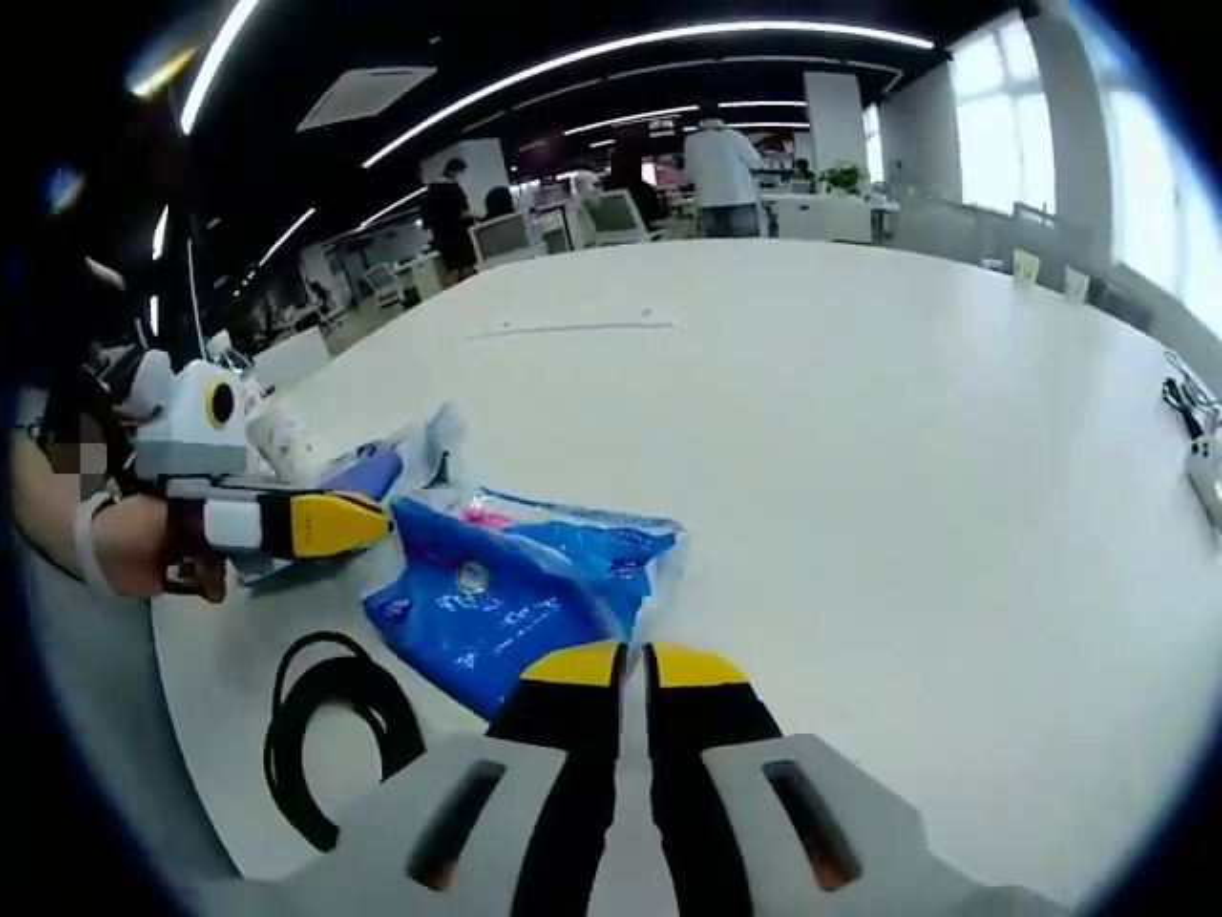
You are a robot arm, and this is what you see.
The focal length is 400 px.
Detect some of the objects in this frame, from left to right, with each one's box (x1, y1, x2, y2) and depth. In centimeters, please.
1. office chair: [357, 264, 403, 309]; 378.6 cm
2. blue plastic package: [365, 491, 682, 718]; 15.9 cm
3. office chair: [468, 214, 546, 269]; 243.6 cm
4. office chair: [586, 189, 663, 246]; 232.8 cm
5. green potted plant: [819, 160, 867, 195]; 230.4 cm

